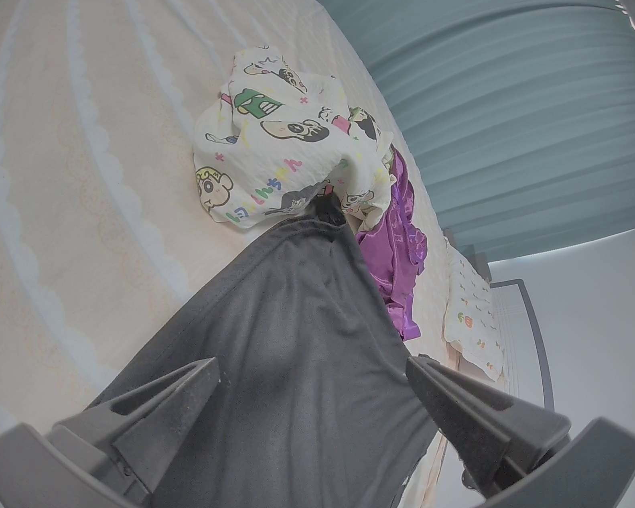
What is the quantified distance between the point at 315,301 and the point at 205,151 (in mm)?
166

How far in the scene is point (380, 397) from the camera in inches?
10.86

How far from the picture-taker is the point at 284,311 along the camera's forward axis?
0.587 ft

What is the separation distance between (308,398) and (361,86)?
0.881 metres

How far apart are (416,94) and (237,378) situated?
5.515ft

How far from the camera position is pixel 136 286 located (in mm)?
104

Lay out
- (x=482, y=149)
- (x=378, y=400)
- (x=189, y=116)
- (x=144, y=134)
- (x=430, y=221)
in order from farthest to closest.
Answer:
(x=482, y=149)
(x=430, y=221)
(x=378, y=400)
(x=189, y=116)
(x=144, y=134)

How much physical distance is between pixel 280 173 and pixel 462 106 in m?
1.581

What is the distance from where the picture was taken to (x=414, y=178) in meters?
0.833

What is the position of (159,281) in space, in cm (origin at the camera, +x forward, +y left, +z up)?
(11.7, 10.5, -1.8)

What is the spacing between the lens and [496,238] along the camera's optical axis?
1314mm

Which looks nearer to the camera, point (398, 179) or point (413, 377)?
point (413, 377)

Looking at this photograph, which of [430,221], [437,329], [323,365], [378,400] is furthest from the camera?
[430,221]

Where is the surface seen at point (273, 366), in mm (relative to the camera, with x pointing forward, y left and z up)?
(159, 36, -95)

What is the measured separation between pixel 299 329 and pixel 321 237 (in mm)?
101

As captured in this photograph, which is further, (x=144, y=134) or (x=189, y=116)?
(x=189, y=116)

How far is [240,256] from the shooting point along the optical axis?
6.41 inches

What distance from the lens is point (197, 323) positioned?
0.123m

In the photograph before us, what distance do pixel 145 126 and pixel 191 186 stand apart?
0.066m

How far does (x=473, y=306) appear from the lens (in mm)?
799

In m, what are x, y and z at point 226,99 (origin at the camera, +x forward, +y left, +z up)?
(0.168, 0.090, 0.155)

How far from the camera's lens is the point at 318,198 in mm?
231

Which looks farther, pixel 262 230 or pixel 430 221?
pixel 430 221
